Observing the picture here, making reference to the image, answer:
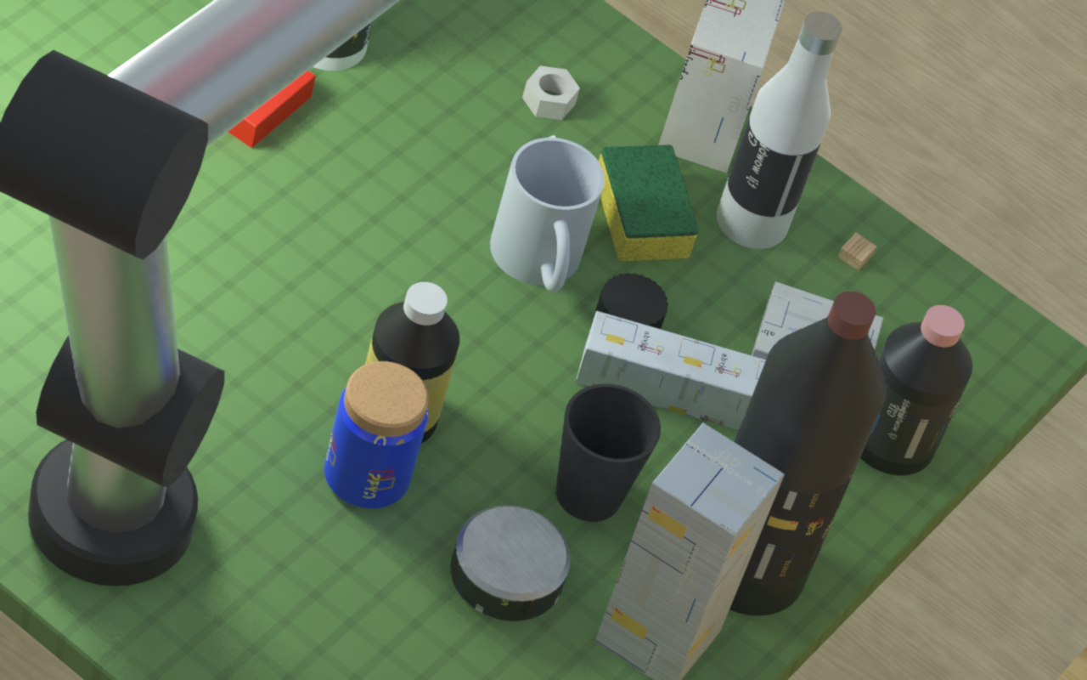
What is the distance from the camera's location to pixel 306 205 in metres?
2.785

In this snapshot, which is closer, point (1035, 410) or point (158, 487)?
point (158, 487)

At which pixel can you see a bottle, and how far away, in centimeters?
(919, 391), 264.8 centimeters

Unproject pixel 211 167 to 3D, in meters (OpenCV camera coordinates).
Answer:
(-0.264, -0.136, 2.790)

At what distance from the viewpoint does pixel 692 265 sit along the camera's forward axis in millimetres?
2823

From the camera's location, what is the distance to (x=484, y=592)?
2547mm

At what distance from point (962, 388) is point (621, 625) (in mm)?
332

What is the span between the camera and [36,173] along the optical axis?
6.748ft

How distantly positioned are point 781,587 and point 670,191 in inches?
15.11

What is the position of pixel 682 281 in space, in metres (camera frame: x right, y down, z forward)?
(0.111, -0.046, 2.810)

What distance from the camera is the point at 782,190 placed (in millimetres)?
2793

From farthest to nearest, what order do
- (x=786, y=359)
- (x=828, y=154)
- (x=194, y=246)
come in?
(x=828, y=154), (x=194, y=246), (x=786, y=359)

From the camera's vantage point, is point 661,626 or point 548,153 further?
point 548,153

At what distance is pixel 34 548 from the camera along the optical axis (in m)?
2.532

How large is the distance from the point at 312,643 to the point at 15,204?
45.2 cm

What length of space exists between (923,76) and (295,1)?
204.0 cm

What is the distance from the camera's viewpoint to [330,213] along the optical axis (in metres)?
2.784

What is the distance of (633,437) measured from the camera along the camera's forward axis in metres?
2.631
